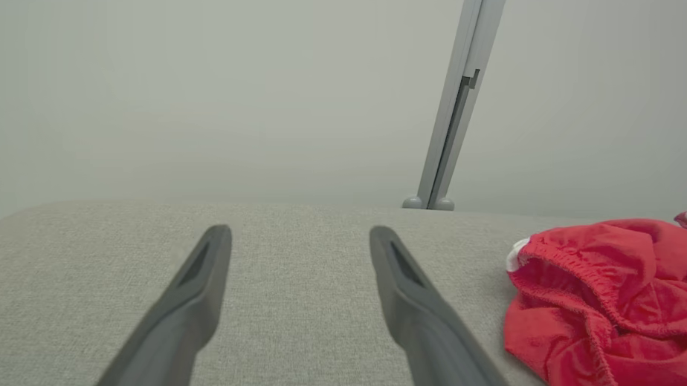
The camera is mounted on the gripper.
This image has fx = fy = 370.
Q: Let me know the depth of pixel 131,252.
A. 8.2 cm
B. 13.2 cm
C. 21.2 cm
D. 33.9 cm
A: D. 33.9 cm
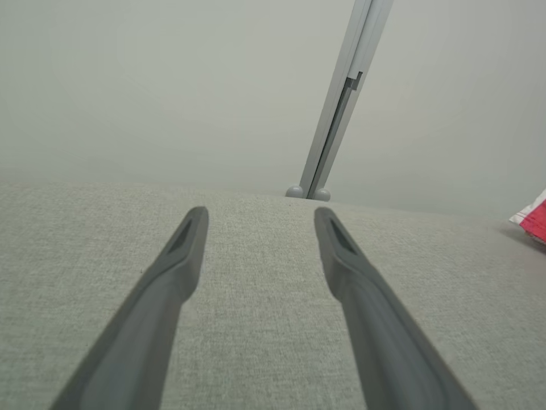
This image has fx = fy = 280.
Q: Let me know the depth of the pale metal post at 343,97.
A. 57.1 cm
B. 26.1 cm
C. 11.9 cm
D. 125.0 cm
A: A. 57.1 cm
